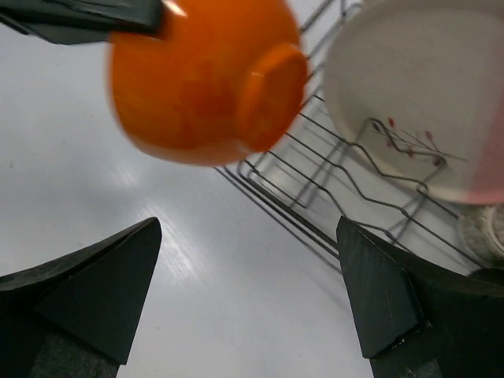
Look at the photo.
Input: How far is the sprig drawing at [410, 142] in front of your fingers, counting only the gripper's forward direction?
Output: About 5.6 inches
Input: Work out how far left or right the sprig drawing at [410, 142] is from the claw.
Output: Right: 5.9 inches
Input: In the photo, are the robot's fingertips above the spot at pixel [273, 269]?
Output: Yes
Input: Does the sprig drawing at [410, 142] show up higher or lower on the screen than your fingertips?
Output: Higher
